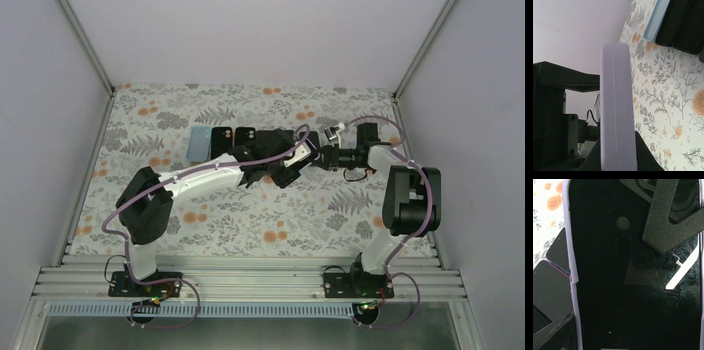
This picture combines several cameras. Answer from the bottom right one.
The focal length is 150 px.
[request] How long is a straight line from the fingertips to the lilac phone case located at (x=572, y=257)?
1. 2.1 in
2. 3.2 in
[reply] 1. 2.1 in
